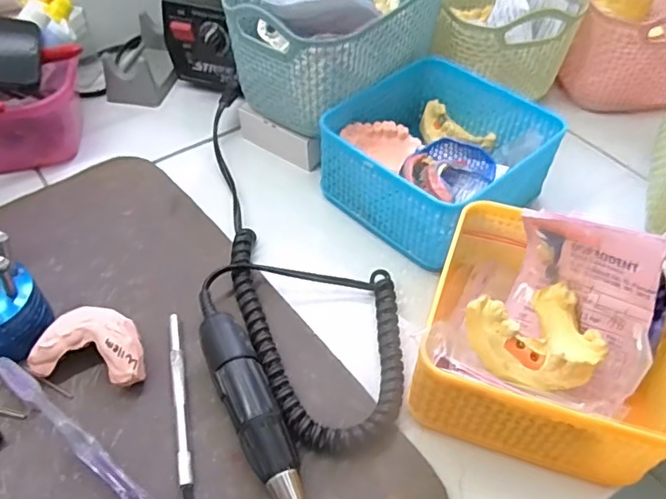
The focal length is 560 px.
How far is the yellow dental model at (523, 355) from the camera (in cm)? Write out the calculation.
Edge pixels: (467, 339), (604, 339)
Actual size: about 7.4 cm
Size in the image = 604 - 467 = 137 px
Distance from the camera = focal length * actual size / size in the image = 560 * 7.4 / 137 = 30.2 cm
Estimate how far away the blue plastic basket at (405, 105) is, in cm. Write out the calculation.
Edge pixels: (362, 90), (527, 206)
Actual size: about 15.1 cm
Size in the image = sqrt((527 - 362)^2 + (206 - 90)^2) = 202 px
Distance from the camera = focal length * actual size / size in the image = 560 * 15.1 / 202 = 41.9 cm
